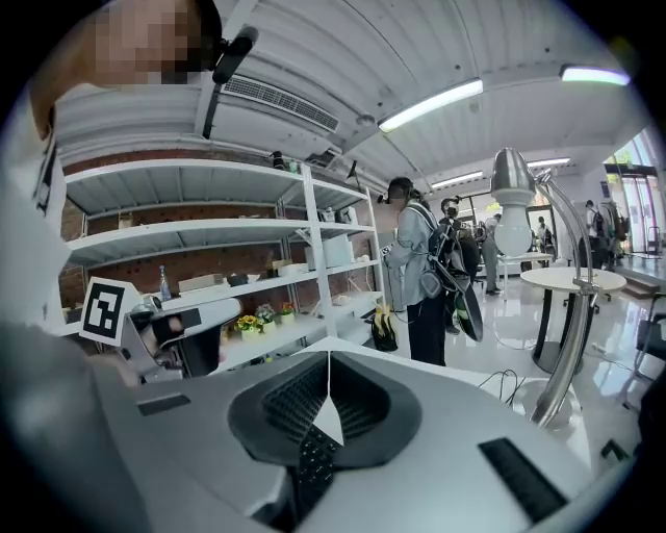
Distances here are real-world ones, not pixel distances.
**How far are the spot at pixel x=454, y=148 and the spot at pixel x=335, y=255 from each other? Round it.**
3.3 meters

**How far are the spot at pixel x=284, y=154 and the spot at pixel x=240, y=334 from each other? Round it.**
2.1 meters

**How far are the spot at pixel x=306, y=316 and the spot at pixel x=331, y=233 from each other? Round it.**
0.9 meters

